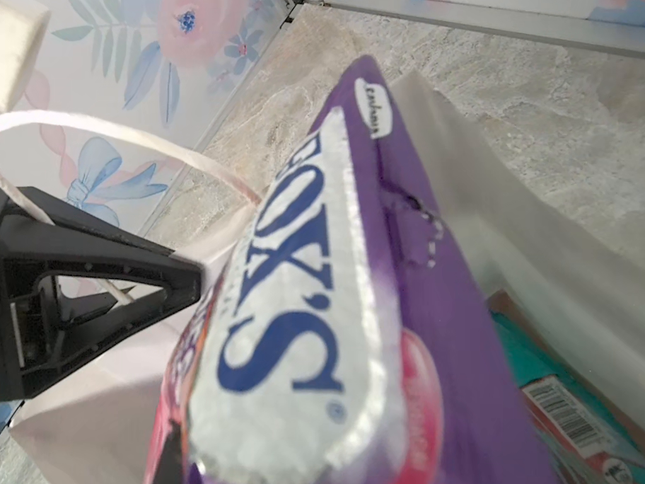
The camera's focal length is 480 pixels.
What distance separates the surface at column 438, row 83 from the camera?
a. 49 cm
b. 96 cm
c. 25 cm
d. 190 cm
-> a
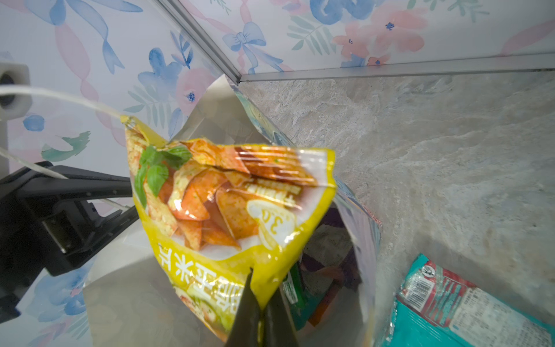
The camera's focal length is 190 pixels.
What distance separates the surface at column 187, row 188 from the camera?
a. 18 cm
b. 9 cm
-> b
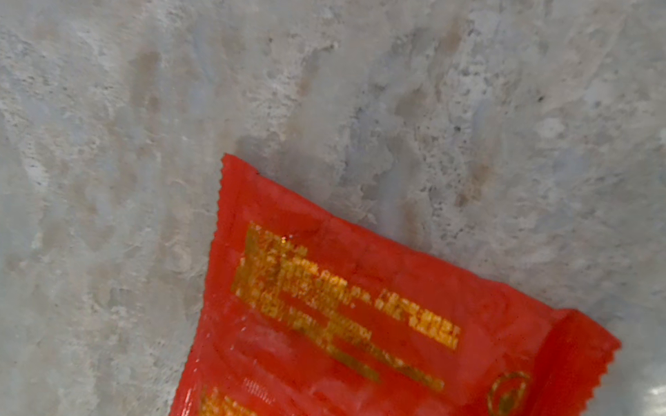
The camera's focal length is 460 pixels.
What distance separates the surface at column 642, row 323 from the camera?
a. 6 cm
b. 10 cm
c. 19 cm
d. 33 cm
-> b
